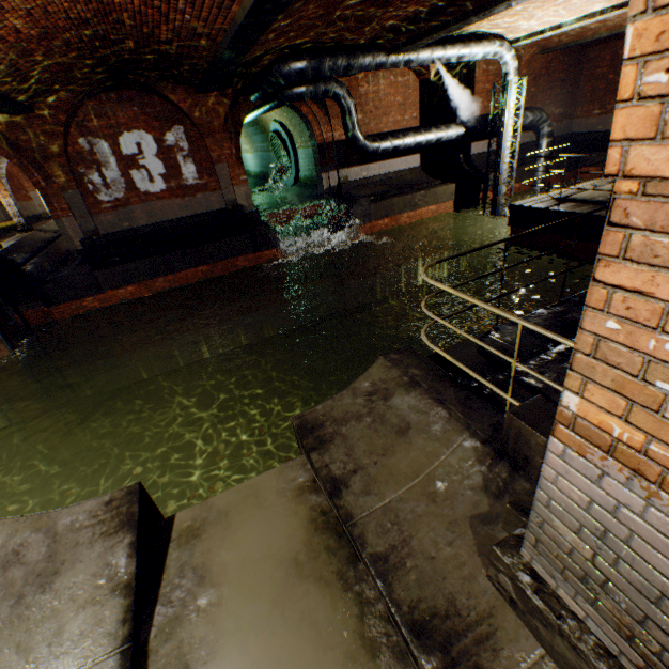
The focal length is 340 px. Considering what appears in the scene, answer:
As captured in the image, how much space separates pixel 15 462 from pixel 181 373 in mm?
5529

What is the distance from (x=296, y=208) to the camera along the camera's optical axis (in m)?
16.3

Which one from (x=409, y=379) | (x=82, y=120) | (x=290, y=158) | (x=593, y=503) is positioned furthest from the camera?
(x=290, y=158)

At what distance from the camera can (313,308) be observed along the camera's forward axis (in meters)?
14.9

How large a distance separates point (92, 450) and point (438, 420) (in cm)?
1224

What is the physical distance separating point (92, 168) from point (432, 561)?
1452 centimetres

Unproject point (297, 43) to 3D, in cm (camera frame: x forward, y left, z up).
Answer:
(886, 96, 753)

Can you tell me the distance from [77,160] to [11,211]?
38.5 ft

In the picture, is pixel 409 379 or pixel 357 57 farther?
pixel 357 57

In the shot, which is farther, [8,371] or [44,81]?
[8,371]

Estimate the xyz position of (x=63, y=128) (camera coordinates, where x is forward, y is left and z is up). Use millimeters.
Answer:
(10264, 8160, 6193)

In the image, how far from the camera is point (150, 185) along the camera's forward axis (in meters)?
12.3

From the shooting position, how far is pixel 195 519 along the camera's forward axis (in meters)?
3.45

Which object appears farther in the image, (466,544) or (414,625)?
(466,544)

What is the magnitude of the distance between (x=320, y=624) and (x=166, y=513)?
27.1 feet

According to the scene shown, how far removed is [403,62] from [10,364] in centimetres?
1403

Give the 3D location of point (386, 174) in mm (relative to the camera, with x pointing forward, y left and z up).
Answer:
(15884, -2396, 7400)

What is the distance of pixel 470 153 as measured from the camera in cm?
1743

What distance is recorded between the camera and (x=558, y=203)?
31.0ft

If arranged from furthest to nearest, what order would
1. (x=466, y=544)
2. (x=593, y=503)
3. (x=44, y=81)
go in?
(x=44, y=81)
(x=466, y=544)
(x=593, y=503)

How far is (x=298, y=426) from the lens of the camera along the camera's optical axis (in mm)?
3851

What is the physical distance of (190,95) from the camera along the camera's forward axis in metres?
10.9

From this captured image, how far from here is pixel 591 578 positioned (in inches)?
63.6
